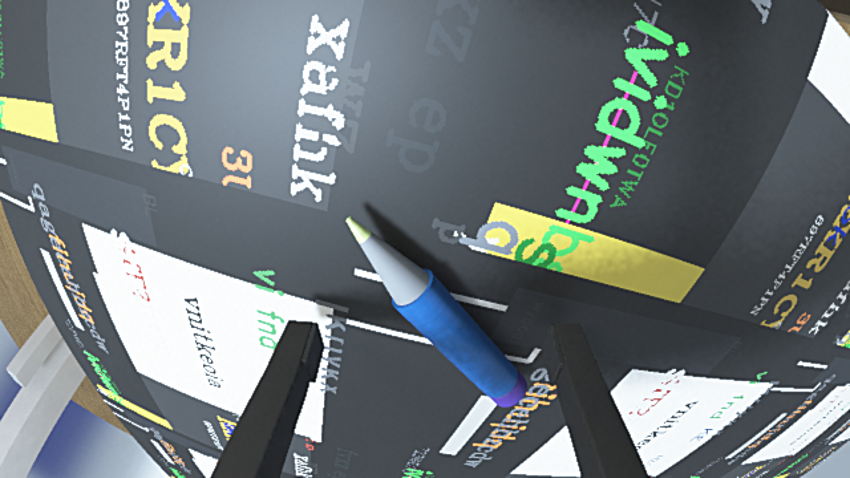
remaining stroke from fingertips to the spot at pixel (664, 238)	0.3 inches
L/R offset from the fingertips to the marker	Right 0.1 inches
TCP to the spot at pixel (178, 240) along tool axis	0.7 inches
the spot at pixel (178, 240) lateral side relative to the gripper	Left
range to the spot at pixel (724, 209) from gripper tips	4.4 inches
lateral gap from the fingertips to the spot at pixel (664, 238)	Right 3.0 inches
